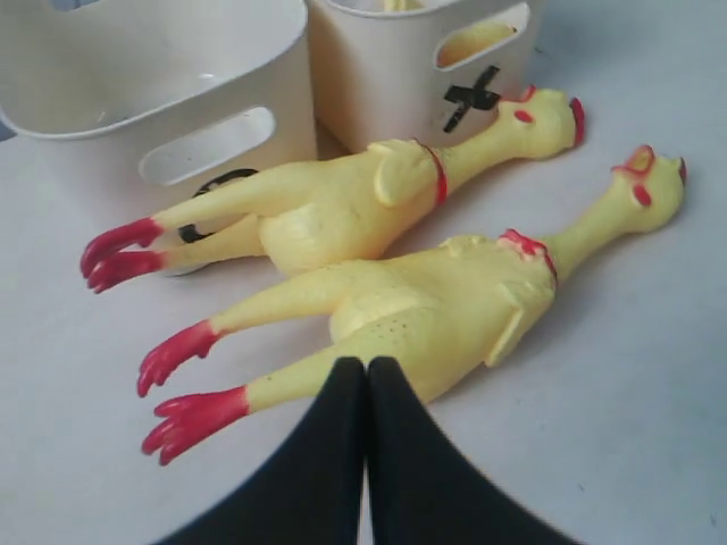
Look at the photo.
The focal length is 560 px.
point x=493, y=251 depth (from camera) = 32cm
point x=651, y=181 z-depth = 36cm
point x=180, y=66 distance from viewpoint = 52cm
point x=72, y=477 depth (from camera) = 32cm
point x=348, y=220 z-depth = 33cm
true distance point x=72, y=477 to point x=651, y=181 = 39cm
deeper of point x=408, y=192 and point x=448, y=312 = point x=408, y=192
